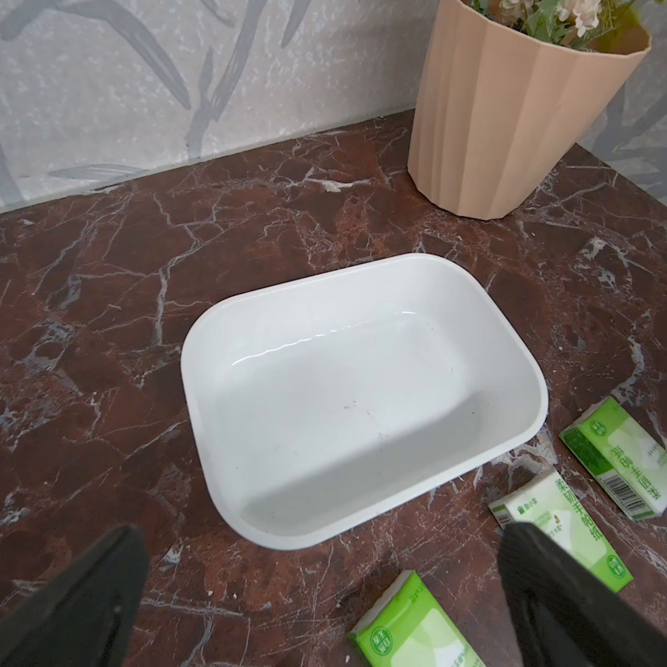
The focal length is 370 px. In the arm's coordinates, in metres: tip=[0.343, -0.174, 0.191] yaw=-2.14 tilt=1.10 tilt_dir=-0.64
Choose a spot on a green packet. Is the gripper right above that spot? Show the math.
Green packet: pixel (407, 633)
Where the gripper would land: (288, 591)
Offset right in the picture: about 0.068 m
Offset up in the picture: about -0.021 m
Picture right, in the arm's axes = (cos(yaw), sin(yaw)) = (cos(-2.14), sin(-2.14)) = (-0.539, -0.842)
Picture up, in the arm's axes = (-sin(yaw), cos(yaw)) = (0.842, -0.539)
Move = offset right * picture right + offset up * picture up = 0.068 * (-0.539, -0.842) + (-0.021) * (0.842, -0.539) = (-0.054, -0.046) m
Goal = tip + move = (0.343, -0.174) + (-0.054, -0.046) = (0.289, -0.220) m
Length of the move = sqrt((-0.054)^2 + (-0.046)^2) = 0.071 m
Lined up (within 0.02 m)? 0.071 >= 0.02, so no
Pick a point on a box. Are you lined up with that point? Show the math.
Box: pixel (640, 476)
Where the gripper would land: (288, 591)
Offset right in the picture: about 0.262 m
Offset up in the picture: about 0.066 m
Picture right, in the arm's axes = (cos(yaw), sin(yaw)) = (cos(-2.14), sin(-2.14)) = (-0.539, -0.842)
Picture up, in the arm's axes = (-sin(yaw), cos(yaw)) = (0.842, -0.539)
Move = offset right * picture right + offset up * picture up = 0.262 * (-0.539, -0.842) + 0.066 * (0.842, -0.539) = (-0.086, -0.256) m
Goal = tip + move = (0.343, -0.174) + (-0.086, -0.256) = (0.257, -0.430) m
Length of the move = sqrt((-0.086)^2 + (-0.256)^2) = 0.270 m
Lined up (within 0.02 m)? 0.270 >= 0.02, so no
